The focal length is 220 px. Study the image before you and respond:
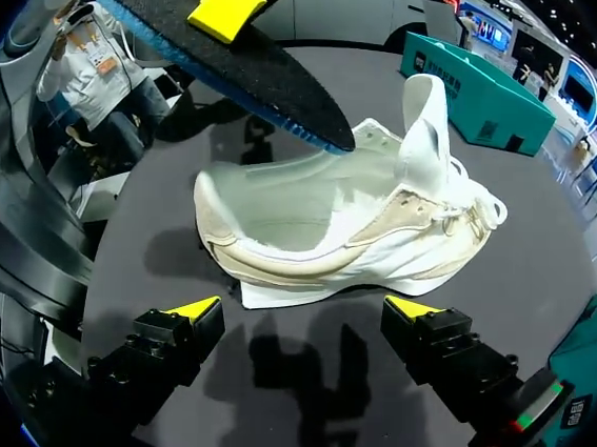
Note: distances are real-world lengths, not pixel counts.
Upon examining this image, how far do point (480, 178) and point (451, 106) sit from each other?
0.605 ft

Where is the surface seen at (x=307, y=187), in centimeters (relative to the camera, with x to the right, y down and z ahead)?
(0.7, -2.6, 16.1)

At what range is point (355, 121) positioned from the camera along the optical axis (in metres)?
0.336

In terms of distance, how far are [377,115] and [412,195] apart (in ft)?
1.019

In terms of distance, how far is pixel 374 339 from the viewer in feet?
0.546

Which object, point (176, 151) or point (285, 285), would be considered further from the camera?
point (176, 151)

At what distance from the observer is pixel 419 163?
3.82 inches

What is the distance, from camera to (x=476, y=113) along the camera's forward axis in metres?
0.268

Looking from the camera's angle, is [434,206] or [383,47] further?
[383,47]

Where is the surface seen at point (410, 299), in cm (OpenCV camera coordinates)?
(10.5, 7.1, 18.2)

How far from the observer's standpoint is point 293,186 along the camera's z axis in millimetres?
158

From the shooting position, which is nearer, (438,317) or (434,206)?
(438,317)

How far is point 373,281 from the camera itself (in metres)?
0.168

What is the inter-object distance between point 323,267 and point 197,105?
46.6 cm

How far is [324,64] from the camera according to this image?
0.516 m

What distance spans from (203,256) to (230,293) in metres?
0.052

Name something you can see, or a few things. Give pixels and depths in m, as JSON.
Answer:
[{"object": "shoe", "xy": [361, 232], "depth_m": 0.115}]

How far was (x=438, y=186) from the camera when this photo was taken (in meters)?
0.116
